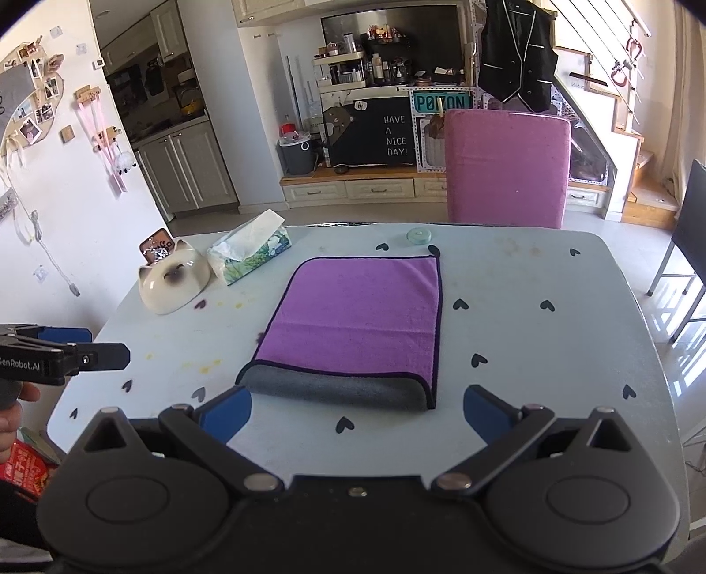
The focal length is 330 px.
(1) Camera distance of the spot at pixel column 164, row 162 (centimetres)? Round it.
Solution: The depth is 229cm.
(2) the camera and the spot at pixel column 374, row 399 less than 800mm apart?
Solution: Yes
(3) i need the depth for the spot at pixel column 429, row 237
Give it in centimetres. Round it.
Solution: Roughly 67cm.
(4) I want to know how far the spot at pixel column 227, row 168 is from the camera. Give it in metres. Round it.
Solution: I'd estimate 2.30m.
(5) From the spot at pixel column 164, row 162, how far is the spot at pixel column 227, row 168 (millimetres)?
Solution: Best guess: 661mm.
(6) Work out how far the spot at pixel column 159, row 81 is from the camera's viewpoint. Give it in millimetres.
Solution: That's 2109mm.
